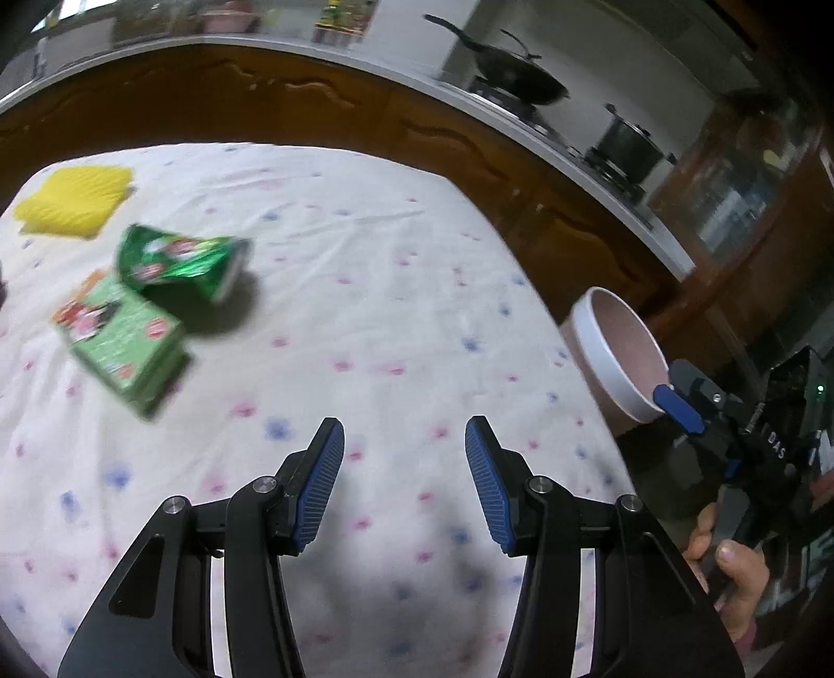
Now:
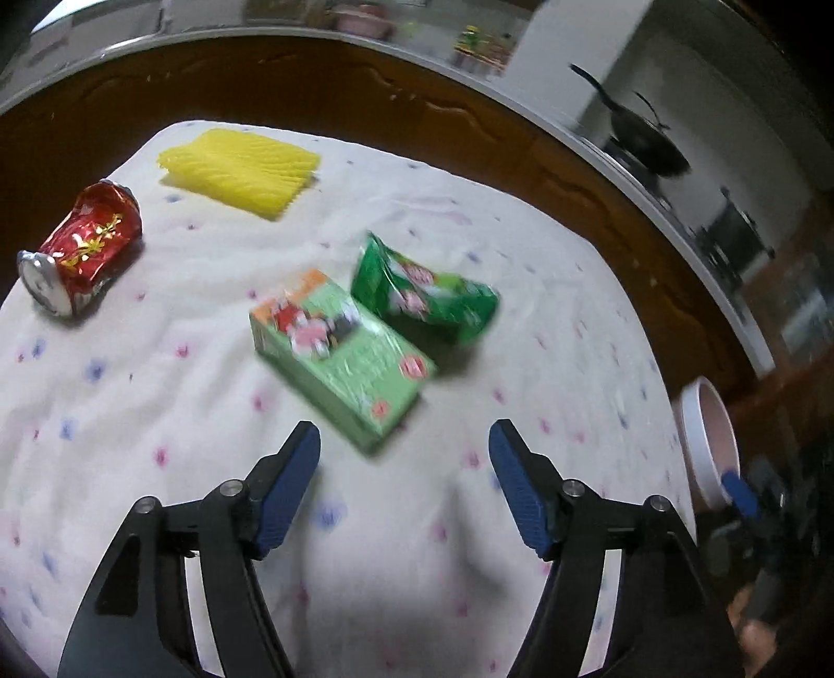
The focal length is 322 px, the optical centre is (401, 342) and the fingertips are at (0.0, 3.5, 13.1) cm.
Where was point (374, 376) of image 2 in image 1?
[124, 344]
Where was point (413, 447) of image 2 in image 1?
[182, 403]
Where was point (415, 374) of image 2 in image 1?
[158, 334]
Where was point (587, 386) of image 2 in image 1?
[412, 315]
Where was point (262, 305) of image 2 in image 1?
[59, 311]
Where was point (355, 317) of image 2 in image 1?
[118, 299]
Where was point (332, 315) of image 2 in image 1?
[103, 303]
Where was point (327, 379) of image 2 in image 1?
[92, 355]
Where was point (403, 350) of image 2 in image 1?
[151, 316]
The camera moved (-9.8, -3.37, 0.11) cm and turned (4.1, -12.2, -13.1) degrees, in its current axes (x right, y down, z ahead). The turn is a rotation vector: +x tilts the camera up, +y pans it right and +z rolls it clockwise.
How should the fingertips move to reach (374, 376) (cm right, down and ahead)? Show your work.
Match in image 1: (124, 344)
Lens distortion: too large to triangulate
Depth by eye ≈ 14.5 cm
Right of the camera = (x − centre x) × depth ÷ focal length = (374 − 401) × 14.5 ÷ 322 = -1.2 cm
Down from the camera = (y − centre y) × depth ÷ focal length = (376 − 342) × 14.5 ÷ 322 = 1.5 cm
From the fingertips = (right, down, depth) − fingertips = (-1.2, 1.5, 14.5) − (0.0, 3.5, 13.1) = (-1.2, -2.0, 1.4) cm
Is that point where the fingertips would close? no
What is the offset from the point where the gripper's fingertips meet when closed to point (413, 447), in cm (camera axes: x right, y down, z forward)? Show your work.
Match in image 1: (182, 403)
Lens distortion: too large to triangulate
Depth by eye ≈ 16.3 cm
Right of the camera ≈ 0.6 cm
Down from the camera ≈ 5.5 cm
From the fingertips = (right, down, depth) − fingertips = (0.6, 5.5, 16.3) − (0.0, 3.5, 13.1) = (0.6, 2.0, 3.2) cm
Is that point where the fingertips would close? no
